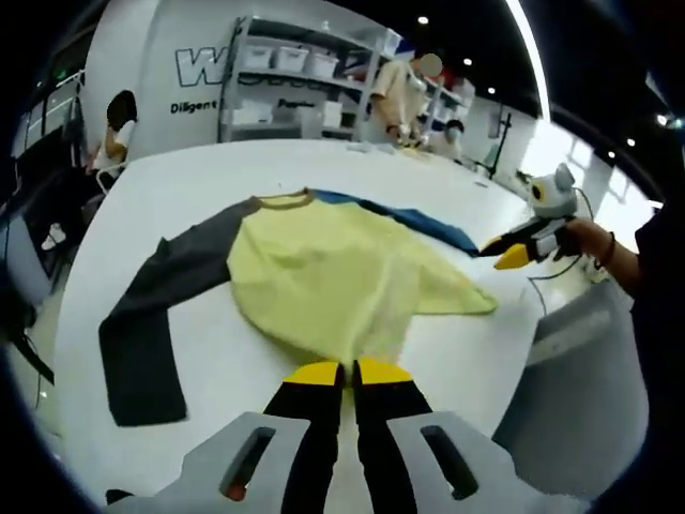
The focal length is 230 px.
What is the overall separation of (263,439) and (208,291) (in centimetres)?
22.6

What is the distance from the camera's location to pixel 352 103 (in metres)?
2.743

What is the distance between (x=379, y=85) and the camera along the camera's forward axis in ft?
4.152

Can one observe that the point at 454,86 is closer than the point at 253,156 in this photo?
No

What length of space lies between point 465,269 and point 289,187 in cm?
41.3

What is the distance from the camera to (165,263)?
0.728 feet

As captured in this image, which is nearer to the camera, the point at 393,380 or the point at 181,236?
the point at 393,380

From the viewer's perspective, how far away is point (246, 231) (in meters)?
0.322

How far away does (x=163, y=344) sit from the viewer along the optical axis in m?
0.157

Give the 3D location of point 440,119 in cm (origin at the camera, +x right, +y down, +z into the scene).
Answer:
(167.0, -246.4, 329.5)

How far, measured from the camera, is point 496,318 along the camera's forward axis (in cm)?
28.8

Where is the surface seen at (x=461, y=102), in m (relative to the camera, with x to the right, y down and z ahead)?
(2.369, -3.195, 3.458)

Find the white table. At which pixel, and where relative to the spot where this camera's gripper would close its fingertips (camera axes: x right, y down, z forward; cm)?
(428, 182), offset (32.8, -34.7, 71.2)

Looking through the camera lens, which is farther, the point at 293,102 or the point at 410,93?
the point at 293,102

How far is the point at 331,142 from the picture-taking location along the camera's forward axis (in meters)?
1.095

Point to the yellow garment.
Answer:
[332,273]

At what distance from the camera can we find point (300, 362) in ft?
0.628

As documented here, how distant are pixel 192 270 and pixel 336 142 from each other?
1102 mm

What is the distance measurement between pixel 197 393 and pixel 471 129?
18.581 ft
